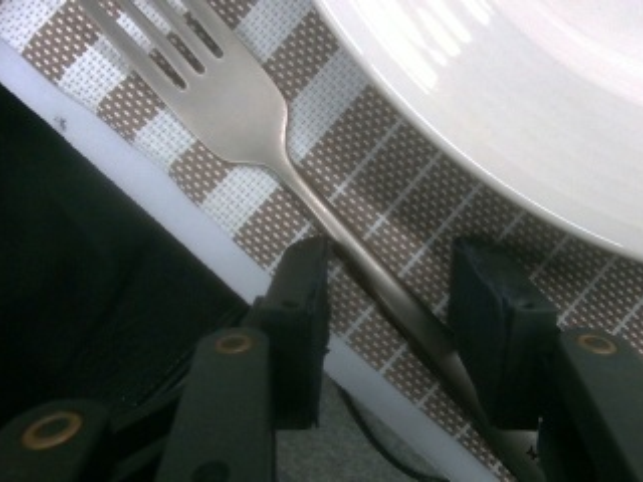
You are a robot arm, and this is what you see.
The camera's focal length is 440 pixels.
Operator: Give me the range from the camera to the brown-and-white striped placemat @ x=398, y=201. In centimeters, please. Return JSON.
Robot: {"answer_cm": 10.7}
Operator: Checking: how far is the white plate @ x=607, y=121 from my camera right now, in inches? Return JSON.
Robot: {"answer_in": 3.2}
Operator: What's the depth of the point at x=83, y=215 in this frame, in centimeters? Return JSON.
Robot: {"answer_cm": 21.8}
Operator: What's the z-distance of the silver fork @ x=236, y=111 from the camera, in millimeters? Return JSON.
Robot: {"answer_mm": 106}
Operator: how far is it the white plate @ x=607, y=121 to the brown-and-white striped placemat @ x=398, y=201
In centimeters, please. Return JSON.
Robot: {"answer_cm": 4.7}
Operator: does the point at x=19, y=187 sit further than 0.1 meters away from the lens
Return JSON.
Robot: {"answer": true}
